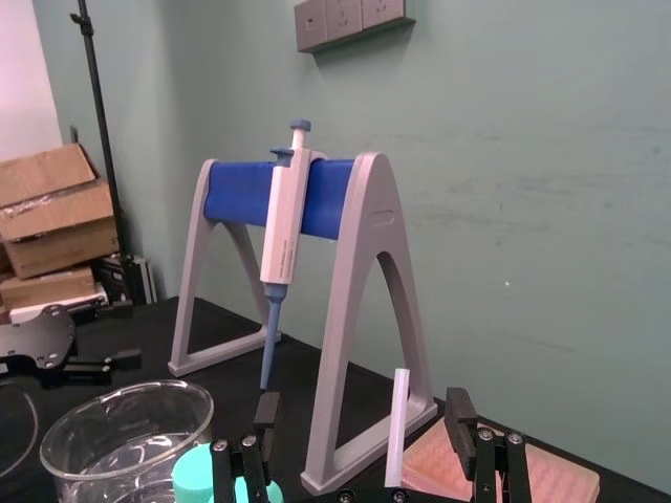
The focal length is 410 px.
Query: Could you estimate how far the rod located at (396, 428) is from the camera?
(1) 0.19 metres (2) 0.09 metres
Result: (1) 0.19 metres
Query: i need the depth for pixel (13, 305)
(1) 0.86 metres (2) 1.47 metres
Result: (2) 1.47 metres
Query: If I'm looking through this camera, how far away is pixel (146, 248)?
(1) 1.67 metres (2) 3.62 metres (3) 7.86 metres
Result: (1) 1.67 metres
